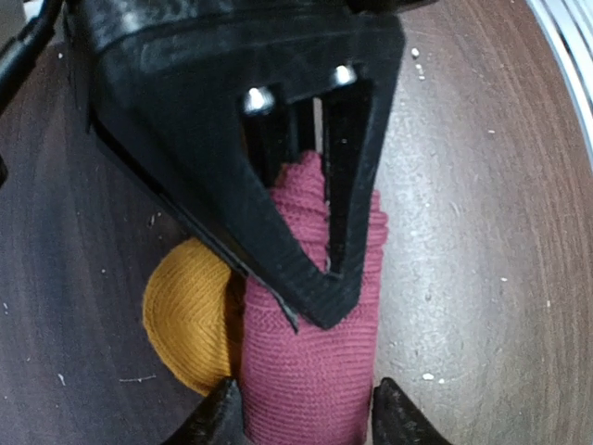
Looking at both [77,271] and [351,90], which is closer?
[351,90]

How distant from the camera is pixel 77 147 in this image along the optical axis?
0.358ft

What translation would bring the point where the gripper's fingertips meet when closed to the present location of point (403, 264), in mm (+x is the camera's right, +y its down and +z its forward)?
(36, -41, 19)

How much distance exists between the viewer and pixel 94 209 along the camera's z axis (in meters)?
0.108

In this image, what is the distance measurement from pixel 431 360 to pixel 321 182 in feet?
0.277

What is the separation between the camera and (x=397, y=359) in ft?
0.361

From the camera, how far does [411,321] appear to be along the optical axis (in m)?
0.111

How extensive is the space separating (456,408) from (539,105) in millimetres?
152

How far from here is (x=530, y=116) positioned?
12.0 cm

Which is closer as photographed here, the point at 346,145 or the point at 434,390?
the point at 346,145

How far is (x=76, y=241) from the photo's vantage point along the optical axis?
10.7 cm

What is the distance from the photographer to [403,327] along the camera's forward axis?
111mm

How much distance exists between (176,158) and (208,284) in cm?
5.5

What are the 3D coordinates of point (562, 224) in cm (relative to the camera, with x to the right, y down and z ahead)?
(12.6, -0.3, 11.7)

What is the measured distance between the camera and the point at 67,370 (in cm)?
10.3

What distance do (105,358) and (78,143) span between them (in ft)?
0.306

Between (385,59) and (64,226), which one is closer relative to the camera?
(385,59)

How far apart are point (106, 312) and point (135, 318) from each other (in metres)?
0.014

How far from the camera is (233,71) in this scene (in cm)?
4.3

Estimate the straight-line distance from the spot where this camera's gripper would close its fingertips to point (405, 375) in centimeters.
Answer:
4.2

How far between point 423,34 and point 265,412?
0.540 feet

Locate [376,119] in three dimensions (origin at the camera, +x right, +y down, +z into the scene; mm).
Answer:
(17, -26, 68)

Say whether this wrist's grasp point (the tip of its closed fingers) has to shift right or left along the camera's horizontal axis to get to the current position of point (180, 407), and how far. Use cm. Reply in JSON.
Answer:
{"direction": "left", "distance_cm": 5.1}

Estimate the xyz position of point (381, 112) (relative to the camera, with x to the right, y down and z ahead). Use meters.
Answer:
(0.018, -0.028, 0.068)

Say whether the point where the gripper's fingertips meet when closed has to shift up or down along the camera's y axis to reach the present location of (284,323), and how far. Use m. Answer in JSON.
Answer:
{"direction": "up", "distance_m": 0.028}
